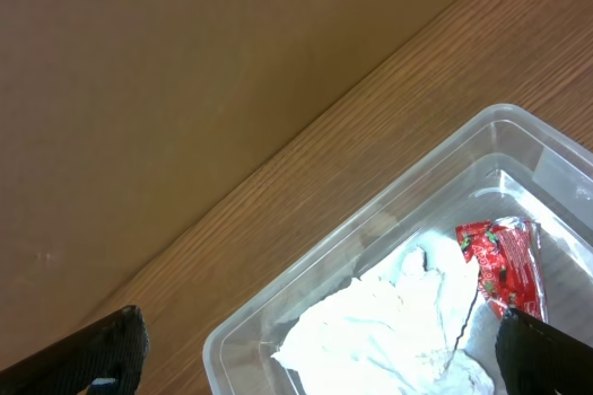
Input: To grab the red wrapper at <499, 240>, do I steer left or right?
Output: The answer is right.
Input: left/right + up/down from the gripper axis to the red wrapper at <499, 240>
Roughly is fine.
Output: You'd move 6 in to the right and 4 in down.
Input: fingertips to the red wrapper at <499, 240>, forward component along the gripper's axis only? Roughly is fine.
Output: Around 8 in to go.
